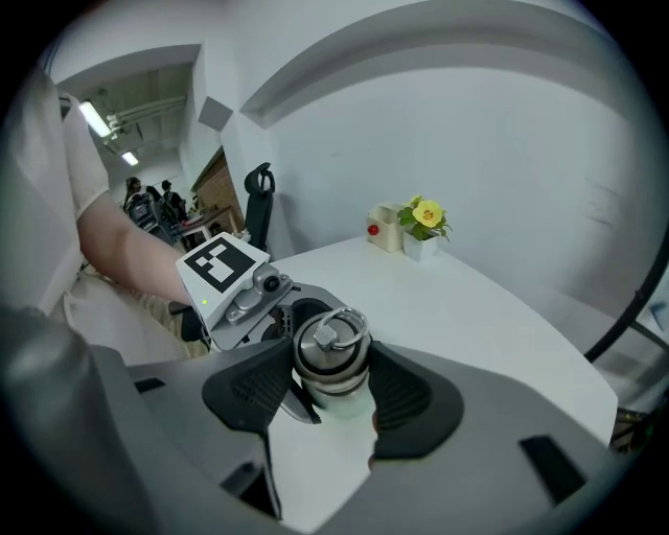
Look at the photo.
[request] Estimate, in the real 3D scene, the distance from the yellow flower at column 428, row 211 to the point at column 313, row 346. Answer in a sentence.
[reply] The straight-line distance between the yellow flower at column 428, row 211 and the point at column 313, row 346 is 0.332 metres.
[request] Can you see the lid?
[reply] Yes.
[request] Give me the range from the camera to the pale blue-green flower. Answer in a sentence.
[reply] I can't answer that: there isn't a pale blue-green flower in the photo.
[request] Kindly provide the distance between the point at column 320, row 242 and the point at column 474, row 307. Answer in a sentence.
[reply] The point at column 320, row 242 and the point at column 474, row 307 are 0.973 metres apart.
